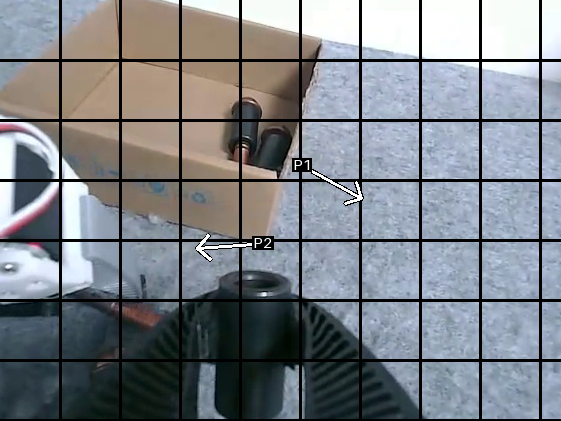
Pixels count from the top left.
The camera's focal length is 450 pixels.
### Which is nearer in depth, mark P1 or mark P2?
That would be mark P2.

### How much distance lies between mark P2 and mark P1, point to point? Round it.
Just about 4 inches.

